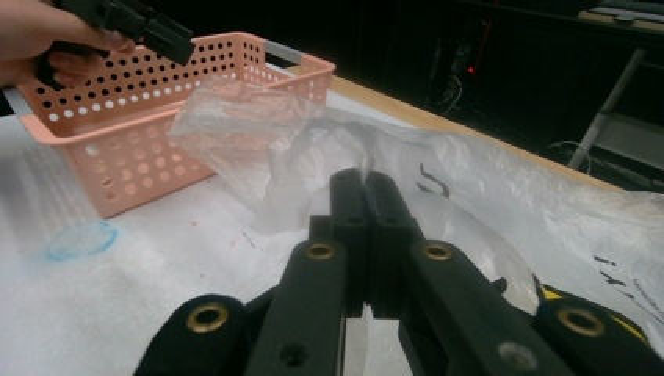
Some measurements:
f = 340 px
> What is the depth value of the surface at [580, 259]?
1) 491 millimeters 2) 266 millimeters 3) 144 millimeters
2)
> How far are the surface at [265, 43] and the surface at [642, 60] from each other?
1) 910 millimeters 2) 1407 millimeters
2)
> Estimate how far from the lens the surface at [329, 52] is.
1) 1367 millimeters 2) 2514 millimeters
1)
> the depth at the surface at [381, 188]?
1) 97 millimeters 2) 39 millimeters 3) 62 millimeters 4) 154 millimeters
1)
> I need to know: is the surface at [642, 60] over 600 millimeters from the camera?
1) Yes 2) No
1)
> What is the distance between the camera and the surface at [381, 210]?
1) 184 millimeters 2) 84 millimeters
2)
> Measure the surface at [580, 259] to the surface at [329, 52], straight line.
1) 3461 millimeters 2) 1270 millimeters 3) 2097 millimeters
2)
> In terms of depth, which comes first from the camera: the surface at [265, 43] or the surface at [147, 232]?
1) the surface at [147, 232] 2) the surface at [265, 43]
1)
